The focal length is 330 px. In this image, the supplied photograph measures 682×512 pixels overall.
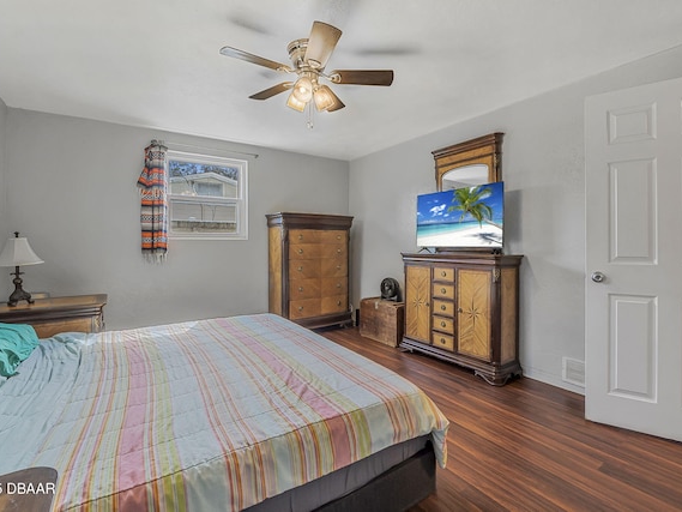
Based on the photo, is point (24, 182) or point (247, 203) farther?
point (247, 203)

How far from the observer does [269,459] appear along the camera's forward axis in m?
1.04

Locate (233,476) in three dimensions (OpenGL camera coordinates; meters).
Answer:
(-0.32, -0.66, -0.98)

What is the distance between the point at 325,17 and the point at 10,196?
3316 millimetres

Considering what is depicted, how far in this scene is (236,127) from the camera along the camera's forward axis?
11.8 ft

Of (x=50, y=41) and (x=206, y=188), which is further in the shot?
(x=206, y=188)

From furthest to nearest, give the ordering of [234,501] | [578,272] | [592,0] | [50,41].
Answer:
1. [578,272]
2. [50,41]
3. [592,0]
4. [234,501]

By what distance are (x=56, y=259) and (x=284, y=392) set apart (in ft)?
10.5

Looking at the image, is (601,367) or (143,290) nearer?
(601,367)

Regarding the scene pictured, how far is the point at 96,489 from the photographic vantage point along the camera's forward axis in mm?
841

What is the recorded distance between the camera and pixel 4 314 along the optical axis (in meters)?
2.37

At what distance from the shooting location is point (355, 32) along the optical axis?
78.2 inches

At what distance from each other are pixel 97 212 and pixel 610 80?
4734 mm

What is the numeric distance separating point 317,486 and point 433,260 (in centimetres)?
253

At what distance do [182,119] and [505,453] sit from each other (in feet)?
12.8

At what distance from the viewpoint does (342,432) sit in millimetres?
1187

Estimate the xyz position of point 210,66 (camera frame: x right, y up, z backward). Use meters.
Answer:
(-0.95, 1.37, -2.37)

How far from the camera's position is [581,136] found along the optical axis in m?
2.58

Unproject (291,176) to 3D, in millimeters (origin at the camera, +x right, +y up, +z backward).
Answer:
(-695, 1117, -4606)

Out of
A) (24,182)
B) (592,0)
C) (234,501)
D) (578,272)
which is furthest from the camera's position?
(24,182)

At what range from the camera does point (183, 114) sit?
10.6 feet

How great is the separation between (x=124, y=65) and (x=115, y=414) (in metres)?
2.37

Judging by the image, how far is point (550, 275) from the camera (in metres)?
2.79
